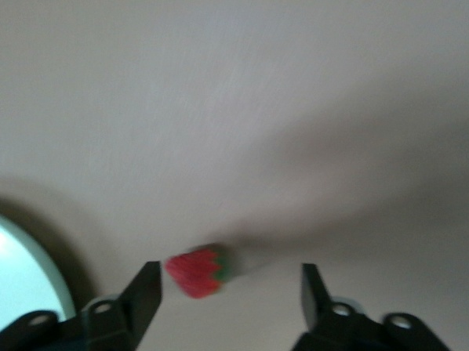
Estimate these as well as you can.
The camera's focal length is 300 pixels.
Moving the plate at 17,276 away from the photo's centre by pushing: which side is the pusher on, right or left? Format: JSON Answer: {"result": "right"}
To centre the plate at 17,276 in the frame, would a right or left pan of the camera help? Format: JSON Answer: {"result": "left"}
